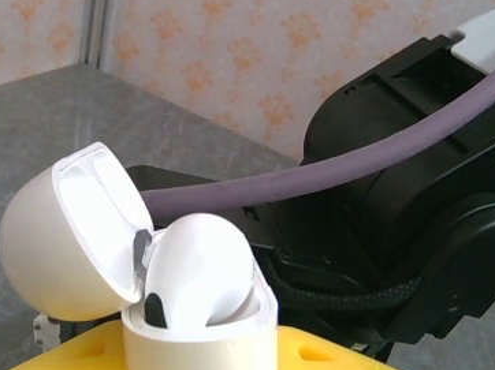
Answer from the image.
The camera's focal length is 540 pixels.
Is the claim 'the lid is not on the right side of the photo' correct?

yes

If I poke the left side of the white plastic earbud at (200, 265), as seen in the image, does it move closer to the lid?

no

